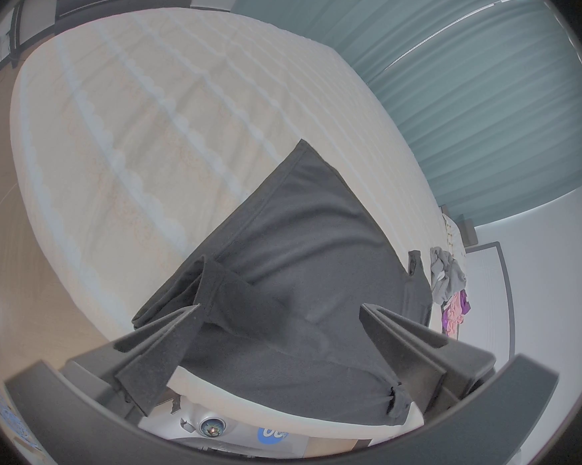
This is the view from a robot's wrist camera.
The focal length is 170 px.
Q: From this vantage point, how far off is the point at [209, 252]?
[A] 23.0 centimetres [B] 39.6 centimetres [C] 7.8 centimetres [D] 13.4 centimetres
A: [D]
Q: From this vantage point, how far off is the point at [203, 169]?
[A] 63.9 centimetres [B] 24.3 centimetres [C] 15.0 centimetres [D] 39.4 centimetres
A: [C]
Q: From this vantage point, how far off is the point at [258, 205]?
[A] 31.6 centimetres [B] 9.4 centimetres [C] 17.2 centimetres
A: [C]
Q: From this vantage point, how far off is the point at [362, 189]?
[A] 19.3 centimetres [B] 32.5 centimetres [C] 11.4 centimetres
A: [B]
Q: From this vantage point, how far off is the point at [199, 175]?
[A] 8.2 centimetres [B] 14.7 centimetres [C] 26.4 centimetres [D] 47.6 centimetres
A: [B]
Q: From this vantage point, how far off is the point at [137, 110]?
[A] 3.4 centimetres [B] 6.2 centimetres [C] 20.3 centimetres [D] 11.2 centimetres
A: [D]
